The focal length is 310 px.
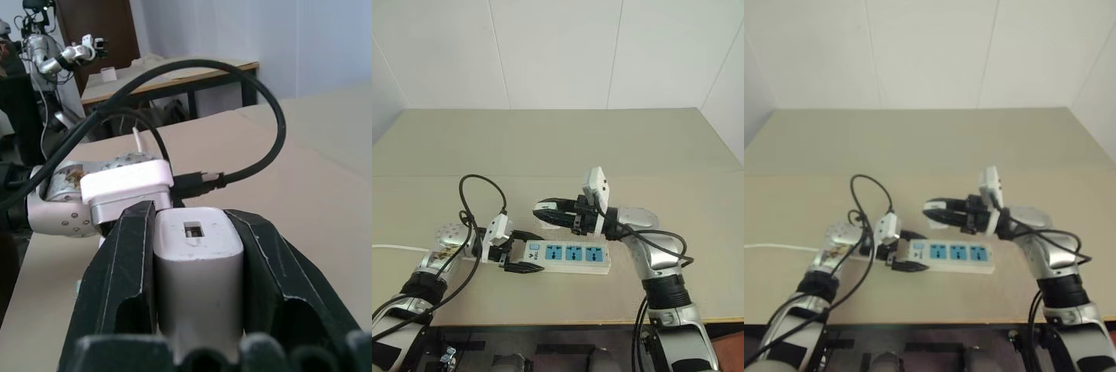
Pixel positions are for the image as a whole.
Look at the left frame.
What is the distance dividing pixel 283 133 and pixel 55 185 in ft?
0.57

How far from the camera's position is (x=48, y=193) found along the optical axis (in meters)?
0.24

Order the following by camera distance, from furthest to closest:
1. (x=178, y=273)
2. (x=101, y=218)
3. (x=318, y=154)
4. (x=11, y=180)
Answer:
(x=318, y=154) > (x=11, y=180) > (x=101, y=218) > (x=178, y=273)

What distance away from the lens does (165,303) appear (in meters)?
0.07

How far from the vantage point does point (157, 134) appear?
23.3 cm

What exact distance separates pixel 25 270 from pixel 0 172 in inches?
4.65

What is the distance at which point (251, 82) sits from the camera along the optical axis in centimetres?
20.3

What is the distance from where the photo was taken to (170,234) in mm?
81

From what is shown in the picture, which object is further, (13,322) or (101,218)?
(13,322)

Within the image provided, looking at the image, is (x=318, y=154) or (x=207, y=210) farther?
(x=318, y=154)

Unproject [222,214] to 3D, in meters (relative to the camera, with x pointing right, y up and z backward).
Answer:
(0.011, -0.008, -0.092)

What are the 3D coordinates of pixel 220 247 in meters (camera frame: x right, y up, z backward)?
(0.008, -0.015, -0.075)

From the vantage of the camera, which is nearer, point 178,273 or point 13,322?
point 178,273

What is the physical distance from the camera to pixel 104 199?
140 millimetres

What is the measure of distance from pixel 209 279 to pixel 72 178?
0.654 ft

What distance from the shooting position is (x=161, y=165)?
14.7 centimetres

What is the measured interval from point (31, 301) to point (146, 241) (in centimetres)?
24.7

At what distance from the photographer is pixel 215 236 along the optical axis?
7.9 cm

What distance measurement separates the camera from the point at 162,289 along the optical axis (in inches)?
2.90

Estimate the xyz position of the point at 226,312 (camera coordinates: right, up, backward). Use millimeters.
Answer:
(10, -31, -76)

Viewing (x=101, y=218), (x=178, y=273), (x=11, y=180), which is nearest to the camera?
(x=178, y=273)
